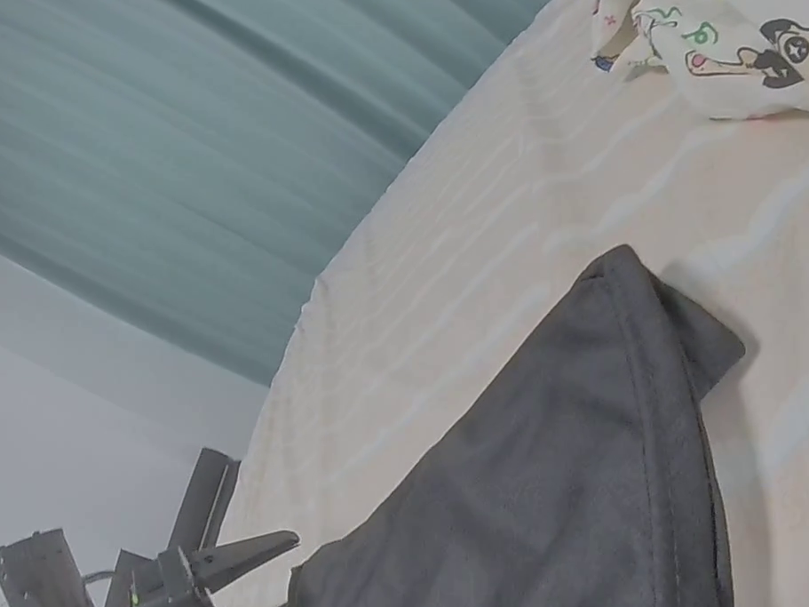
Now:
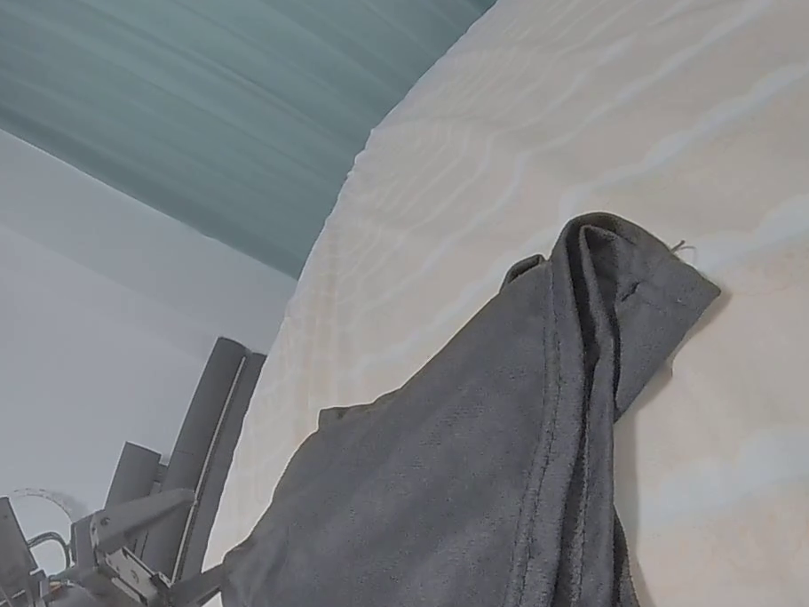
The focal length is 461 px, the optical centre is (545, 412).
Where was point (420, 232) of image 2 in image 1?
[289, 483]
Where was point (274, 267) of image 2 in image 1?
[250, 379]
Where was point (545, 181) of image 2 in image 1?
[319, 512]
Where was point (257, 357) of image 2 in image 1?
[236, 464]
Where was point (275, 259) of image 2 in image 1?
[250, 371]
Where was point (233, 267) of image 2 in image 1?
[211, 380]
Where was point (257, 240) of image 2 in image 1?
[232, 354]
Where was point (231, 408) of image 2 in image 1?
[214, 514]
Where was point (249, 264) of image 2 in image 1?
[226, 376]
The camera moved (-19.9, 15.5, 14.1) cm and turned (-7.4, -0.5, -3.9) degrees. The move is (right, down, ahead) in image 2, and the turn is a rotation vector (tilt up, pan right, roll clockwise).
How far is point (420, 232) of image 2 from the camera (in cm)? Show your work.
Match in image 1: (289, 483)
Lens distortion: too large to triangulate
Depth ≈ 37.9 cm
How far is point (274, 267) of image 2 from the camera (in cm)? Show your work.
Match in image 1: (250, 379)
Lens distortion: too large to triangulate
Depth ≈ 215.6 cm
